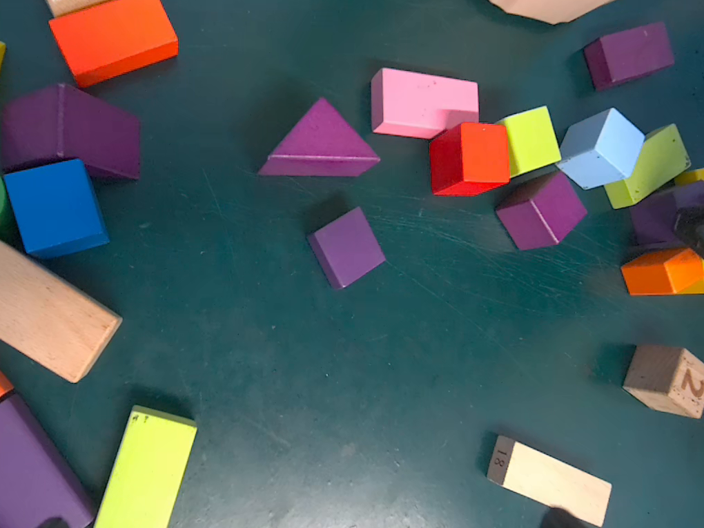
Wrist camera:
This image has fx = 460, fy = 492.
<question>Which side of the purple brick located at column 4, row 457, right or left as the camera sees it, would you poke so that it slides farther from the cube located at column 602, row 143?</question>
<answer>right</answer>
<question>If you slide a card upward over the picture from the bottom, which of the cube located at column 602, row 143 or the purple brick located at column 4, row 457 disappears later?</question>
<answer>the cube</answer>
<question>A vertical line sweeps across the photo from right to left. Which does it reach last, the purple brick located at column 4, row 457 or the cube located at column 602, row 143?</question>
<answer>the purple brick</answer>
